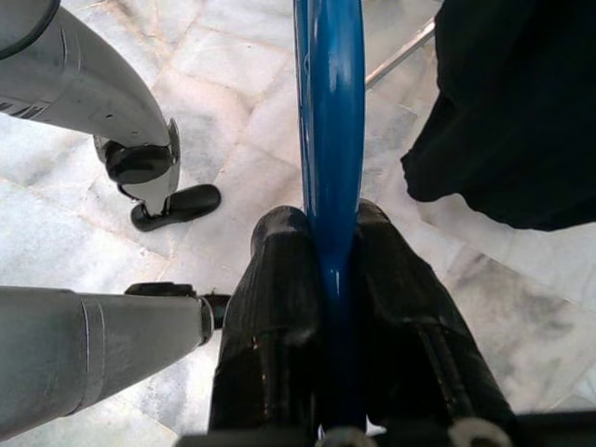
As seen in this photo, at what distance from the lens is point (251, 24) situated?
952 millimetres

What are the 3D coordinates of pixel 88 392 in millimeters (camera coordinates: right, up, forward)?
(-137, -112, 241)

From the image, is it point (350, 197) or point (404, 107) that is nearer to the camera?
point (350, 197)

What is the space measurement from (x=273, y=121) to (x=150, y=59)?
35.5cm

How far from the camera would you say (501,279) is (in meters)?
0.793

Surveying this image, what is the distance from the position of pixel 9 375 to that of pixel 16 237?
2.385 ft

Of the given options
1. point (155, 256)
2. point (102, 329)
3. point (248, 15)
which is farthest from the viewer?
point (248, 15)

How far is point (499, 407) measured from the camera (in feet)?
0.201

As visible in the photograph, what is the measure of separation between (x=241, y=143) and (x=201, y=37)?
32.8 cm

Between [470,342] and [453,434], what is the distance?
1.5cm

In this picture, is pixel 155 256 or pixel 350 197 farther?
pixel 155 256

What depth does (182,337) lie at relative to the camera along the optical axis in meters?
0.365

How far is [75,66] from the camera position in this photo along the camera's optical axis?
0.279 m

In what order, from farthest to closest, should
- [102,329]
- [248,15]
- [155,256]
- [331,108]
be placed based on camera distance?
1. [248,15]
2. [155,256]
3. [102,329]
4. [331,108]

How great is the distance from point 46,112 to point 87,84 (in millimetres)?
39

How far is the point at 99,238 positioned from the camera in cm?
76.9

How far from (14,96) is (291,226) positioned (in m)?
0.291

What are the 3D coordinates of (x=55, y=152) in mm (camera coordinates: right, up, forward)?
(-557, 154, 849)

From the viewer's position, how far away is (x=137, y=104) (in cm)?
35.3

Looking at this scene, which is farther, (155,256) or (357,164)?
(155,256)

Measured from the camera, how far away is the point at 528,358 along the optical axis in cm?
75.5

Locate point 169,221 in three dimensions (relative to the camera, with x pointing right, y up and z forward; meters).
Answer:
(-0.253, -0.003, 0.725)

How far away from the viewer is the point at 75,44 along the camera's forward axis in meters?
0.277
